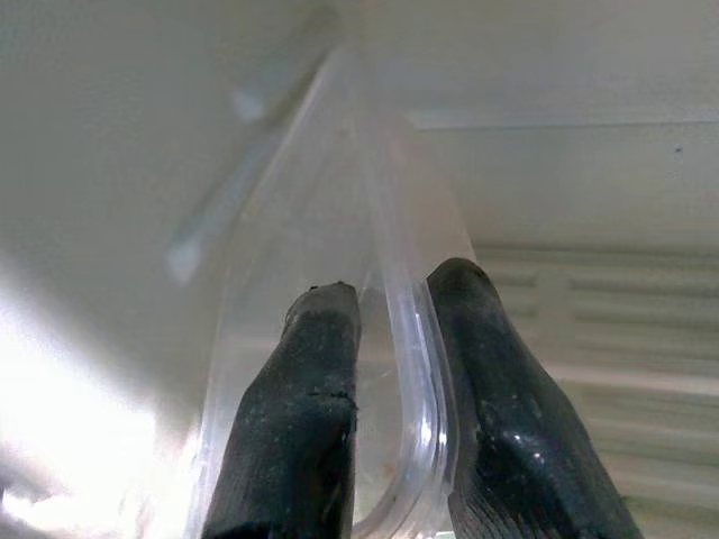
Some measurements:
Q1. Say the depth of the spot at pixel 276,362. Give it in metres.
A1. 0.069

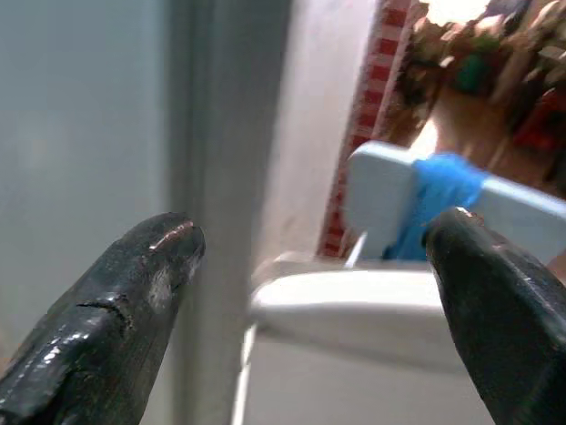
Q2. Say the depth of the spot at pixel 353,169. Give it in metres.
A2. 0.737

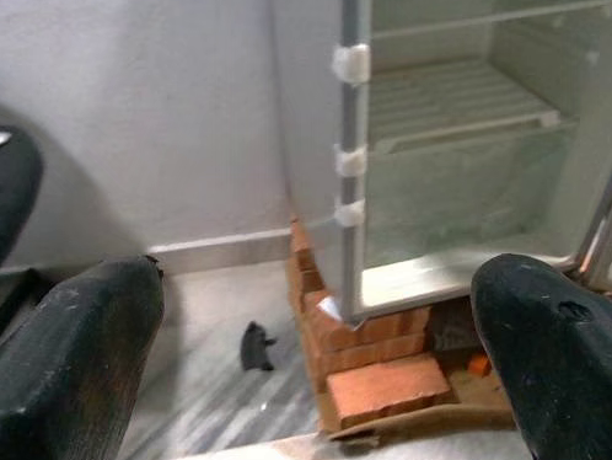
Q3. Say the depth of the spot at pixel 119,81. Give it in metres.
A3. 0.962

